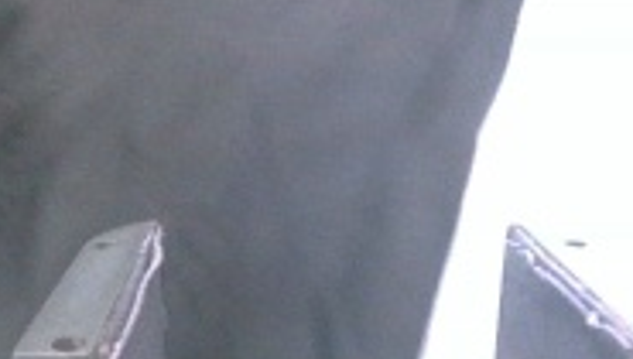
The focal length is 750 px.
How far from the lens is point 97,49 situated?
16.1cm

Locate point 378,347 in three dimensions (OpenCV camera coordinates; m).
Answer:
(0.010, 0.028, 0.121)

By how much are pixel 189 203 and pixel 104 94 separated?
0.036 m

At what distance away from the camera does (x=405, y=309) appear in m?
0.125

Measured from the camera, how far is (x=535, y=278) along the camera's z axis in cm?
8.8

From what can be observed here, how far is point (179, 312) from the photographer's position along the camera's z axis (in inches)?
5.03

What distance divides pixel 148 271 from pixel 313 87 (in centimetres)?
7.6

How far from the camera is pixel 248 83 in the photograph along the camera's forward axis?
0.515 feet

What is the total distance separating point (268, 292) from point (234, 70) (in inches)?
2.19

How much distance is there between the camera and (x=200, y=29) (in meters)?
0.165

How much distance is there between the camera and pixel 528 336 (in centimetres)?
8.8

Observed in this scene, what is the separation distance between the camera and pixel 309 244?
12.8 centimetres

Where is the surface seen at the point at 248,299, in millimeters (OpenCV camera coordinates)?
(-12, 20, 124)

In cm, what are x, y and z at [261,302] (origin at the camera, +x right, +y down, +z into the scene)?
(-0.9, 2.1, 12.4)

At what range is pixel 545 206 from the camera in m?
0.144
